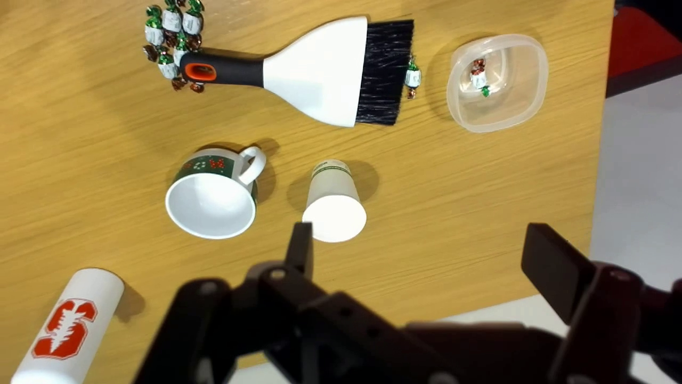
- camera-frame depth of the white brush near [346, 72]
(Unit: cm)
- The depth is 49.5 cm.
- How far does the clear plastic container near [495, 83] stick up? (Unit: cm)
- I'd say 6.8 cm.
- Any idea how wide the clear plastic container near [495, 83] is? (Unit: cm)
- I'd put it at 12.8 cm.
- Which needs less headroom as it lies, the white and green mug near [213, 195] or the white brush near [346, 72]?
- It's the white brush.
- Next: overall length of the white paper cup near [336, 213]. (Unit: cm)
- It measures roughly 12.3 cm.
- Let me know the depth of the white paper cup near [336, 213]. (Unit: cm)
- The camera is 54.0 cm from the white paper cup near [336, 213].
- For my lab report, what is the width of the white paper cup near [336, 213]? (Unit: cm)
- 7.8 cm, roughly.
